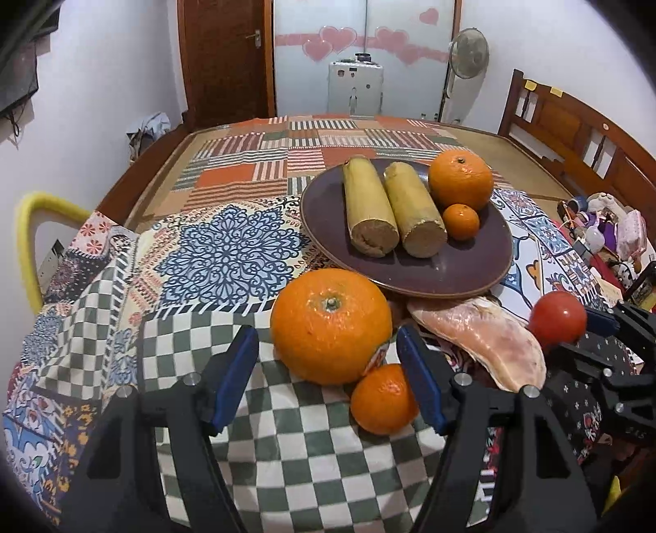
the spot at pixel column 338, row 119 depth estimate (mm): 1049
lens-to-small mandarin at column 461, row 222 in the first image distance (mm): 186
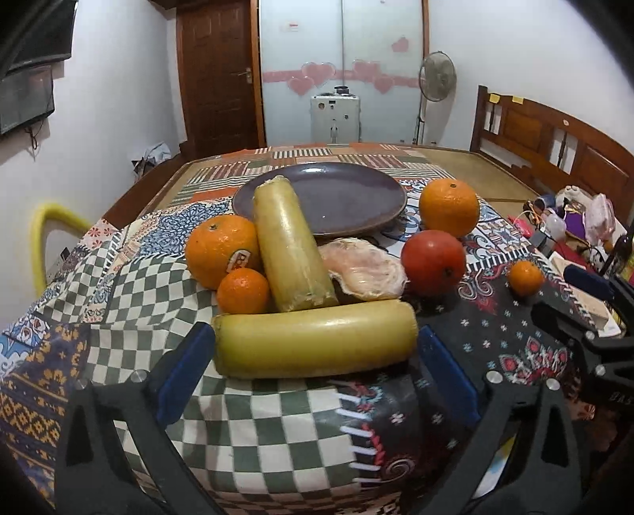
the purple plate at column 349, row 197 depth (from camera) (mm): 282
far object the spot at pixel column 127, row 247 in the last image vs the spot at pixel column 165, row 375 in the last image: spot at pixel column 127, row 247 in the last image
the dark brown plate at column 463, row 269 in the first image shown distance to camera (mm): 175
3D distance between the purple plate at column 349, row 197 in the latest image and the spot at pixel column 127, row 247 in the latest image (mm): 289
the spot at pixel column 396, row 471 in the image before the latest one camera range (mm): 93
